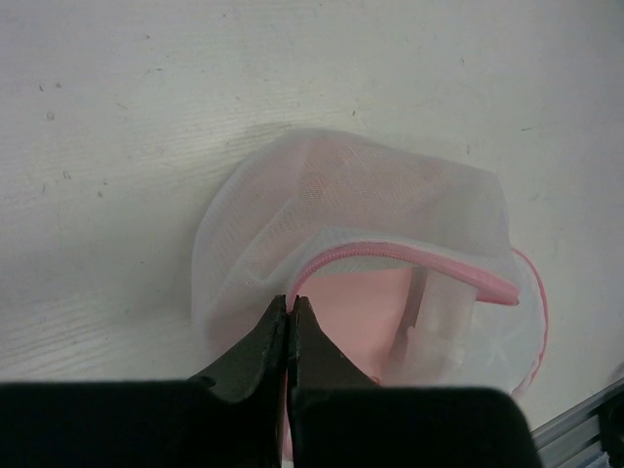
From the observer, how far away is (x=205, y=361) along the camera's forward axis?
23.5 cm

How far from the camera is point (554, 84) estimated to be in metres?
0.318

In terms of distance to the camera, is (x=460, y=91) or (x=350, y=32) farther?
(x=460, y=91)

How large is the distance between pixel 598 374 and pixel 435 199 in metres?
0.286

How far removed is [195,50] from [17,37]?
0.084 m

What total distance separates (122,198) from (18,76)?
0.075m

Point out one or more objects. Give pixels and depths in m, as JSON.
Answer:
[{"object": "bag", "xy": [332, 186], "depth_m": 0.244}]

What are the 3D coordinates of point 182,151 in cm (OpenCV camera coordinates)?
(-7.8, -4.9, 21.9)

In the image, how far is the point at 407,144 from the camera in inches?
10.71

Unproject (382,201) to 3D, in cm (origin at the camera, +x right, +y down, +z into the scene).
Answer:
(4.2, -2.4, 25.0)

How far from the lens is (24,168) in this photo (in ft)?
0.631

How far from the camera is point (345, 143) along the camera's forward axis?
253 millimetres

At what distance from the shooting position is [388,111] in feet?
0.866

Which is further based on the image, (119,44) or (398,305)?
(398,305)

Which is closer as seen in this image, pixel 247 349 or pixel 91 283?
pixel 247 349

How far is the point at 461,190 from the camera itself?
0.282 m

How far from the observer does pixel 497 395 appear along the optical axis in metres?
0.034

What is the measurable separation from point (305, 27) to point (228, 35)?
4.9cm
